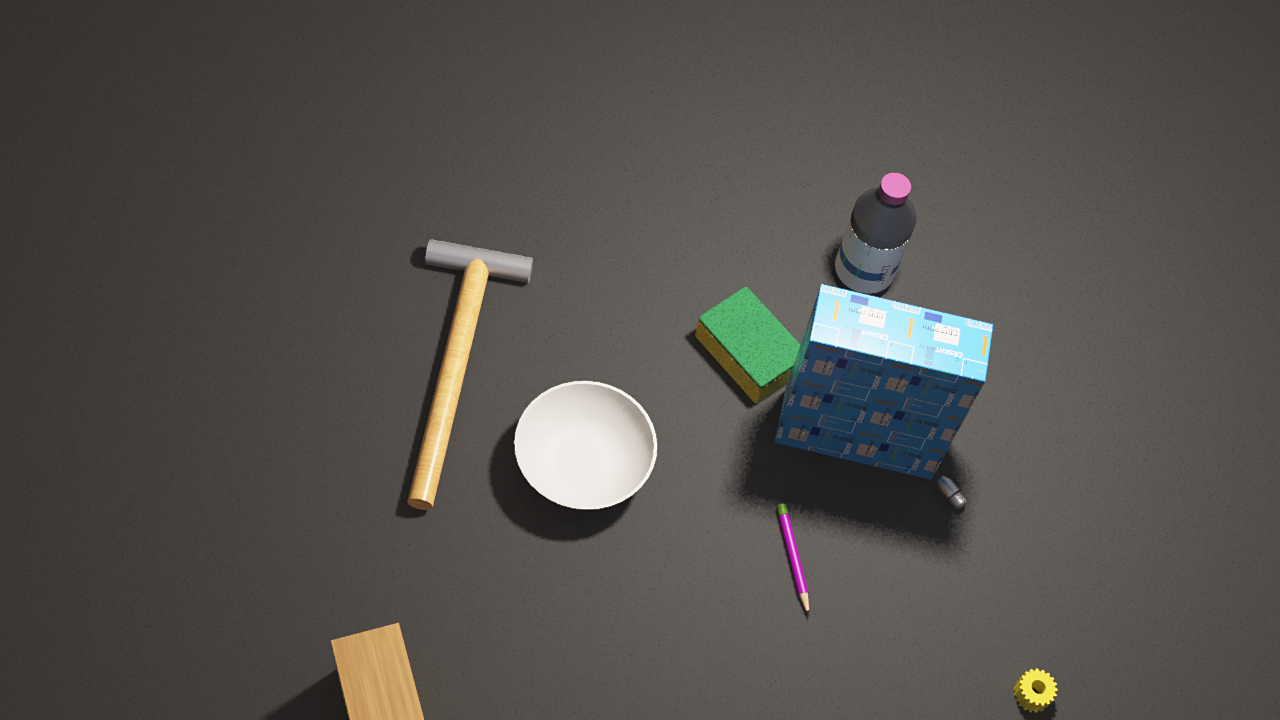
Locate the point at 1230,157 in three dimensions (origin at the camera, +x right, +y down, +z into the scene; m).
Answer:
(0.680, -0.233, 2.008)

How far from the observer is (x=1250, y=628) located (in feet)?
5.65

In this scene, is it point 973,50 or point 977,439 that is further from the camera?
point 973,50

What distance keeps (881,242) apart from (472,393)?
1.455 ft

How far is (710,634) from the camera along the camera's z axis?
1.67 meters

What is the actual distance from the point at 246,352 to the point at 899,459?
26.39 inches

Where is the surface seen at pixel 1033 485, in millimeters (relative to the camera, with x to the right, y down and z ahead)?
(402, 128, 1780)

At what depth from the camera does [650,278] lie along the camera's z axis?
73.23 inches

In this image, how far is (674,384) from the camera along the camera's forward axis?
1.80 meters

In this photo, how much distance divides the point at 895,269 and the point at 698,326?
0.22 metres

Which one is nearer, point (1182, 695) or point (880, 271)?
point (1182, 695)

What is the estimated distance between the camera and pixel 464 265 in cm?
182.6

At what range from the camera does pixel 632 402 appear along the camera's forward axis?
5.703 ft

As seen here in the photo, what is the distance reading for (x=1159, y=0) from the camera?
2116 millimetres

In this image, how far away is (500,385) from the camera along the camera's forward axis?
1782mm

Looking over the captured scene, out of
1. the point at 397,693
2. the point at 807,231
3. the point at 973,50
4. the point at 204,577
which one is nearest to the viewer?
the point at 397,693

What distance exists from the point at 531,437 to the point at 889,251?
0.41 metres

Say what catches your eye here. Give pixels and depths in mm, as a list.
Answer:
- gear (1040, 685): 1662 mm
- plug (950, 492): 1749 mm
